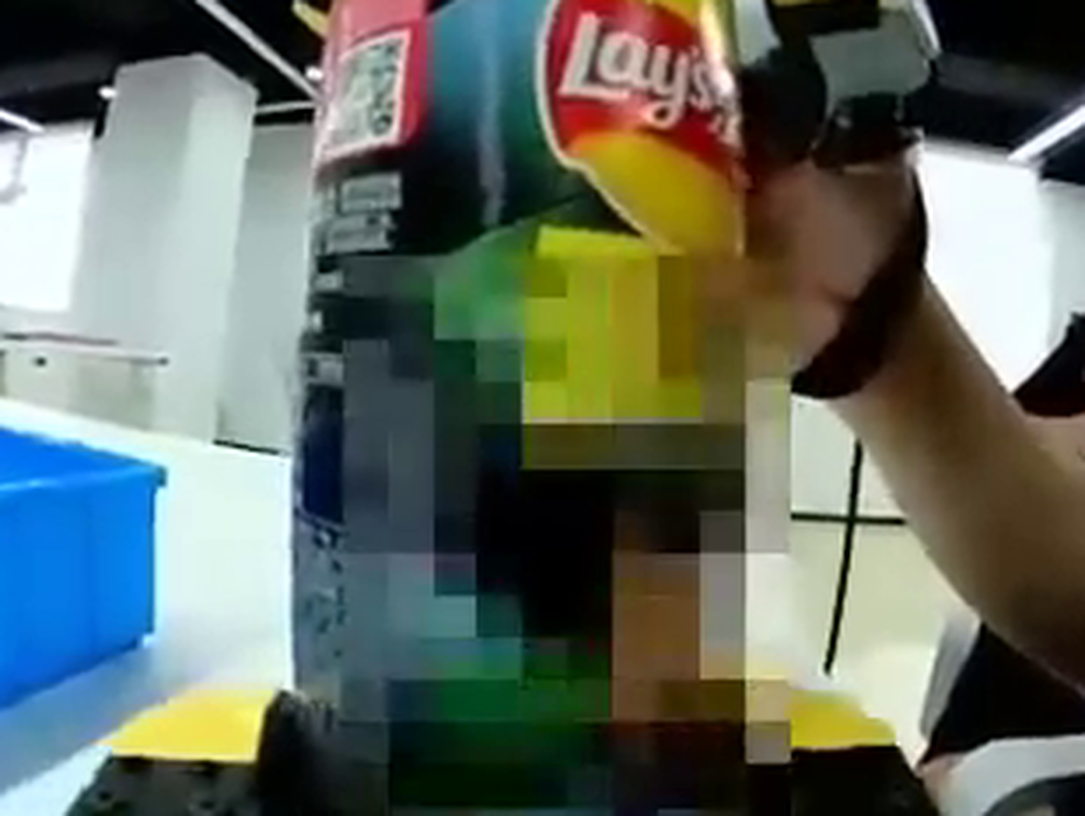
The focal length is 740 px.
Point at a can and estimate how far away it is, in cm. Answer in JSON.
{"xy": [519, 415], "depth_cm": 7.7}
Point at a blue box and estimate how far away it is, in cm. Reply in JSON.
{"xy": [5, 569], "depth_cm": 19.4}
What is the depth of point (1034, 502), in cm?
24.7
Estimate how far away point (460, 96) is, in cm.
8.1
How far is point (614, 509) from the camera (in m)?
0.076
